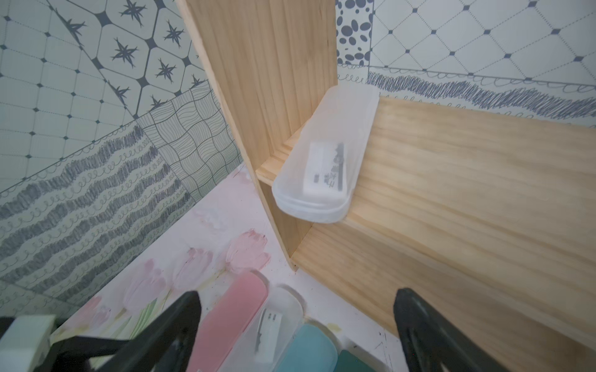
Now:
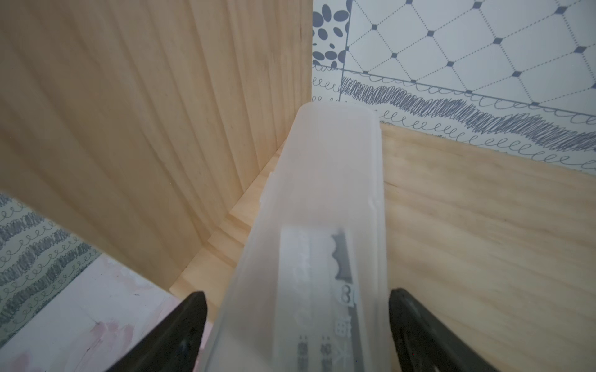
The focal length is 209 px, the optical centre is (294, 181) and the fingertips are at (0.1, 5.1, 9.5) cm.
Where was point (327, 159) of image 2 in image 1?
[339, 114]
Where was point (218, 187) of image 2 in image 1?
[278, 124]
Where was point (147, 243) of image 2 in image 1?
[250, 139]
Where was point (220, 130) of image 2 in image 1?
[281, 93]
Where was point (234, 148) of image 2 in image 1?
[287, 105]
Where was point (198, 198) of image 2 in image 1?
[269, 127]
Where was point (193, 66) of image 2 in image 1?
[272, 61]
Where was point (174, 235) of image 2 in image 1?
[259, 141]
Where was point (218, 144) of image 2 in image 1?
[280, 100]
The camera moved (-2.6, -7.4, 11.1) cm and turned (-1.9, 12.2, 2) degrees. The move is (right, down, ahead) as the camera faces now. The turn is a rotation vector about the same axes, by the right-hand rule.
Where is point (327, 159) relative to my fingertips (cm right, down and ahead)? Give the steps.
Same point in image 1: (339, 114)
Lens distortion: small, but non-square pixels can throw off triangulation
Depth by eye ≈ 15.3 cm
Right of the camera = (x - centre x) * depth / focal length = (327 - 294) * 15.3 / 209 = 2.4 cm
Down from the camera = (y - centre y) * depth / focal length = (159 - 181) * 15.3 / 209 = -1.6 cm
From the fingertips = (right, down, depth) - fingertips = (2.4, -1.6, 15.3) - (0.1, 5.1, 9.5) = (2.3, -6.7, 5.8) cm
Is that point where the fingertips would close? no
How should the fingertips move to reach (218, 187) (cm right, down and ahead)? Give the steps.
Same point in image 1: (278, 124)
Lens distortion: small, but non-square pixels can throw off triangulation
Depth by eye ≈ 12.9 cm
Right of the camera = (x - centre x) * depth / focal length = (218 - 294) * 12.9 / 209 = -4.7 cm
Down from the camera = (y - centre y) * depth / focal length = (187 - 181) * 12.9 / 209 = 0.4 cm
From the fingertips = (right, down, depth) - fingertips = (-4.7, 0.4, 12.9) - (0.1, 5.1, 9.5) = (-4.8, -4.7, 3.4) cm
Is that point where the fingertips would close? no
